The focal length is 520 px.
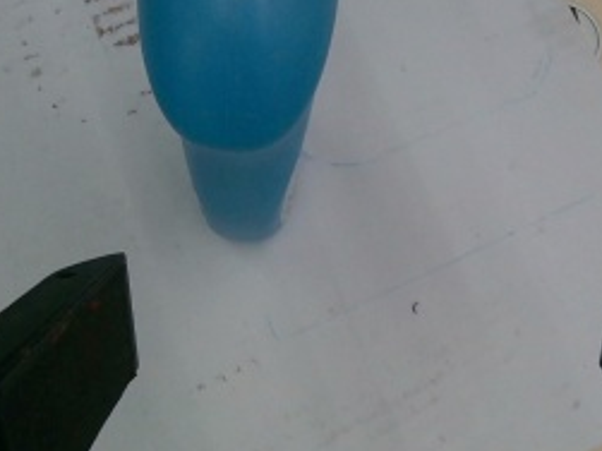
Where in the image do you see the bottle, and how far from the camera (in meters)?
(241, 89), 0.134 meters

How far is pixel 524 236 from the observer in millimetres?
300

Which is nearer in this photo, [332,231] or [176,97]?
[176,97]

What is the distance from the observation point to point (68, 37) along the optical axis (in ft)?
1.00

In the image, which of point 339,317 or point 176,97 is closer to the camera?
point 176,97

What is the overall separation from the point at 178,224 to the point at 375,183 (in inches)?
4.41

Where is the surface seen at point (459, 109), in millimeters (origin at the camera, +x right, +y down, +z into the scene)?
(96, -70, 314)

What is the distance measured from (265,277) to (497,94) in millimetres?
181

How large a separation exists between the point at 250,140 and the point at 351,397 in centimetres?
17.6

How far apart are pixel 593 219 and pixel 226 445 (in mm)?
247

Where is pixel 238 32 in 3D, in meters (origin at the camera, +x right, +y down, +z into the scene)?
(-0.015, -0.046, 0.127)

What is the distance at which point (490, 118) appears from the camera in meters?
0.31

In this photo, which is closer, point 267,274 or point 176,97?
point 176,97

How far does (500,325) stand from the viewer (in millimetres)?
287

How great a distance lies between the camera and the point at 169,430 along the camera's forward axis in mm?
261

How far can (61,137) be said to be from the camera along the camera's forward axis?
29.0 centimetres

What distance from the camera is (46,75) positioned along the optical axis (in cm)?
29.8

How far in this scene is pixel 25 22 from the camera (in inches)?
11.96
